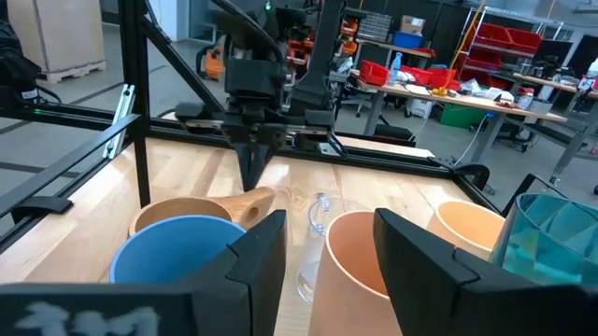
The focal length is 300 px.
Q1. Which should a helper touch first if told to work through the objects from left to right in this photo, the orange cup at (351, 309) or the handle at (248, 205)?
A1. the handle

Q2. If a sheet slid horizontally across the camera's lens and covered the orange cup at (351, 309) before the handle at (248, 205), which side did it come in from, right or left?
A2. right

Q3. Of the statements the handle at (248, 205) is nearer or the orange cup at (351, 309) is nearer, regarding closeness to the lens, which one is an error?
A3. the handle is nearer

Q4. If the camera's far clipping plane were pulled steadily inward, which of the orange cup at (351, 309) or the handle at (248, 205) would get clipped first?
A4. the handle

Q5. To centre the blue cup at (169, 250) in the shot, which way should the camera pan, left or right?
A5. left

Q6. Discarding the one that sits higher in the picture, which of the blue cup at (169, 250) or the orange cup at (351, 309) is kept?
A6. the orange cup

